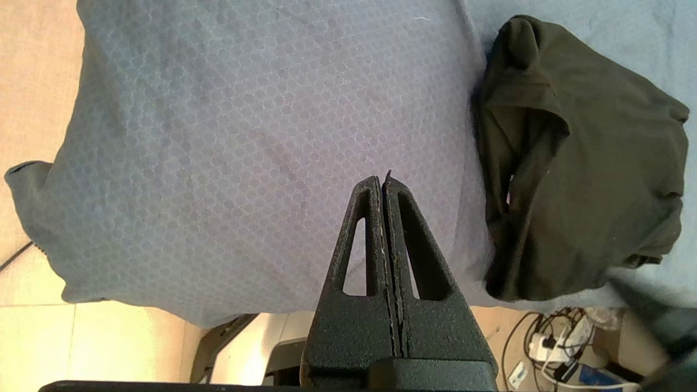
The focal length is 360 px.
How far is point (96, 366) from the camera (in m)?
0.682
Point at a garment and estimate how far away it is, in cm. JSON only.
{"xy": [588, 164], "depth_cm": 34.6}
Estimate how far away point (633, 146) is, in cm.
38.8
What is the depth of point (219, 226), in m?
0.242
